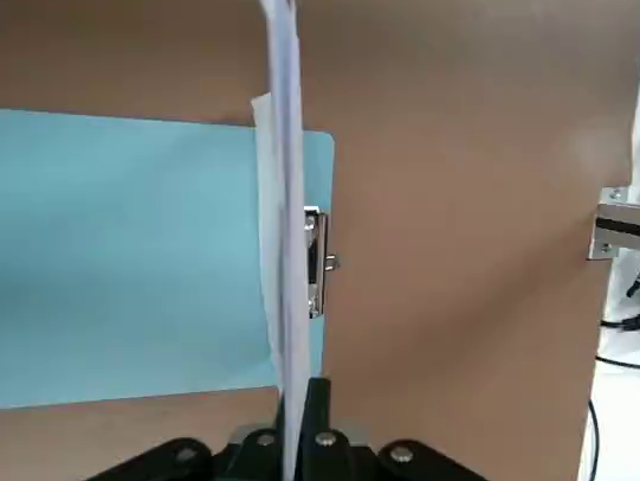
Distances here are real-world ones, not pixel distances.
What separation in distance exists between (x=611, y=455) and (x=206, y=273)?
0.534 metres

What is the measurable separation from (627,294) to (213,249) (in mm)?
447

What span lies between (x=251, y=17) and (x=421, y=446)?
0.331 meters

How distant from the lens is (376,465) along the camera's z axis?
0.347 feet

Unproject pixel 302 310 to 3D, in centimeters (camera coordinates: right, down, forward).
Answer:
(-0.4, 1.5, 9.5)

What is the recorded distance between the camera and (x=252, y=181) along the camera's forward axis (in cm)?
36.7

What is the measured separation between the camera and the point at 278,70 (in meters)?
0.114

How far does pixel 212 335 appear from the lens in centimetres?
38.1

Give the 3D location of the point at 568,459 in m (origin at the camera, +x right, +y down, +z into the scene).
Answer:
(0.292, 0.257, 0.519)

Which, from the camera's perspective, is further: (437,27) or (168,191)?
(437,27)

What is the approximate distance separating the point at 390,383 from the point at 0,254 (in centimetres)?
33.9

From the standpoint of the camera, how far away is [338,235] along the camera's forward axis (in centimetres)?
39.6

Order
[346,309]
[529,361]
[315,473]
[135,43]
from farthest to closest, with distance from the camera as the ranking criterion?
1. [529,361]
2. [346,309]
3. [135,43]
4. [315,473]

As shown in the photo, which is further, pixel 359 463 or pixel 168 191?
pixel 168 191

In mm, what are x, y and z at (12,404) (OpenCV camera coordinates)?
(-234, 125, 350)

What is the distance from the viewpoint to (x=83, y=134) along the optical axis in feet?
1.084

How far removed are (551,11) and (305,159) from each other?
0.264 metres

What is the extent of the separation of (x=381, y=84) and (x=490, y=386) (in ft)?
1.054

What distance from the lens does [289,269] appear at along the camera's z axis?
92 mm

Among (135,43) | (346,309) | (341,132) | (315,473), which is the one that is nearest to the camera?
(315,473)

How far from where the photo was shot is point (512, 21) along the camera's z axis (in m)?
0.402

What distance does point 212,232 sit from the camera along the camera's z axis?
1.199ft
